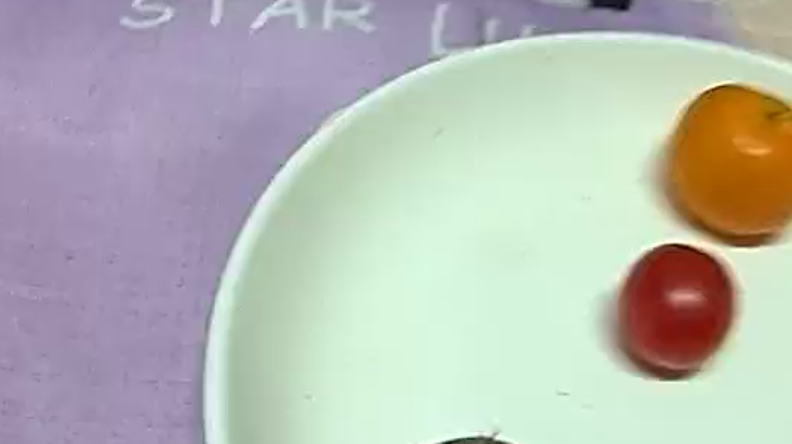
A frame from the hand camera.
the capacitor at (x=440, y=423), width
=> Not found.
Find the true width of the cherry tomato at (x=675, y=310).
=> 2.9 cm.
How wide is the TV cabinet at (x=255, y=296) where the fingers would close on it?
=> Not in view.
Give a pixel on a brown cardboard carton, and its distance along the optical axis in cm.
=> Not in view.
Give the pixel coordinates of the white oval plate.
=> (x=465, y=231)
